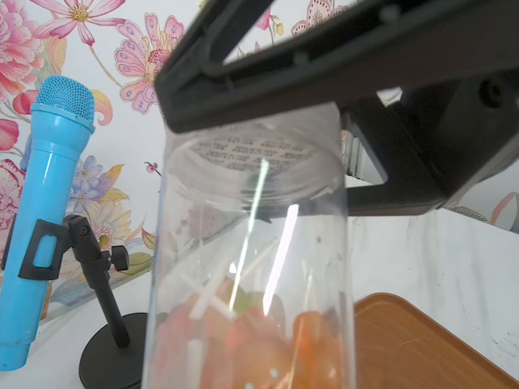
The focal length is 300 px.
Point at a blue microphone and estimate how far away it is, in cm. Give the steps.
Location: (64, 107)
Opposite edges: (17, 368), (70, 79)
Span in the image = √((70 - 17)² + (368 - 79)²) = 294 px
Physical span ≈ 23.2 cm
Distance from the camera = focal length × physical span / span in the image = 300 × 23.2 / 294 = 23.7 cm
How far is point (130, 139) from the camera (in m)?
0.464
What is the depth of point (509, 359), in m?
0.346
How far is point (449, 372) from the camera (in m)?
0.331
